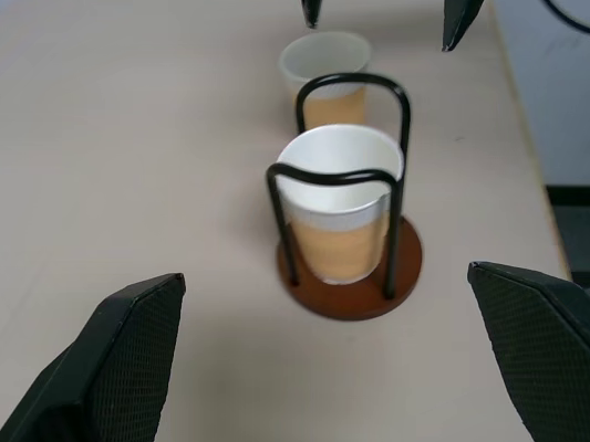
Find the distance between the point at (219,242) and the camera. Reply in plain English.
Close to 33.1 centimeters.
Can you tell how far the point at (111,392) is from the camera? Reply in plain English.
Roughly 6.4 centimeters.
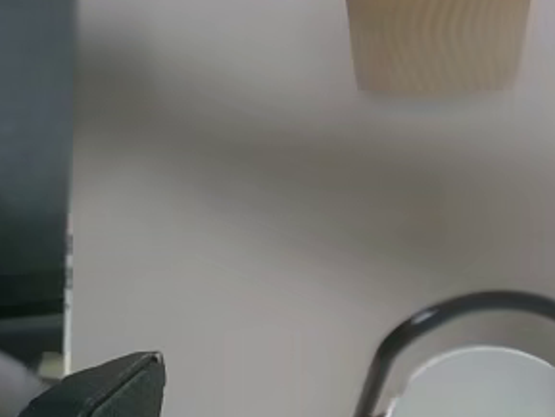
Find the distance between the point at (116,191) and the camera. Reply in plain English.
Close to 38.8 centimeters.
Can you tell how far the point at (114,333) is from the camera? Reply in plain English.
Roughly 34.1 centimeters.
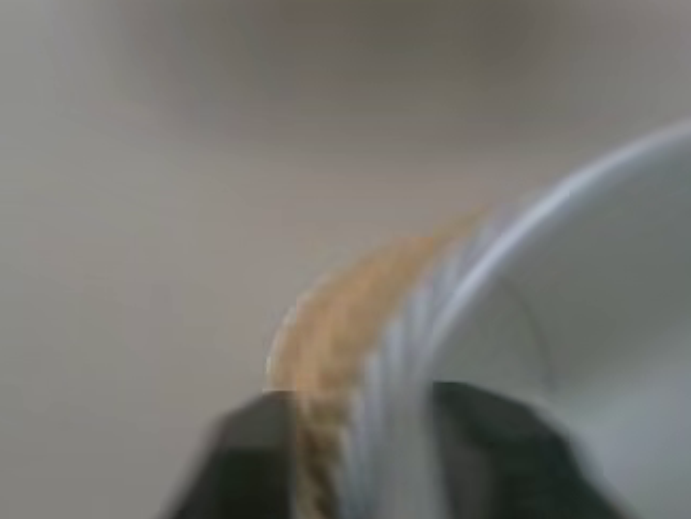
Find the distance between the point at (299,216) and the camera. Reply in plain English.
Close to 16.2 centimeters.
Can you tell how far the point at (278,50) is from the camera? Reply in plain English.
Roughly 16.1 centimeters.
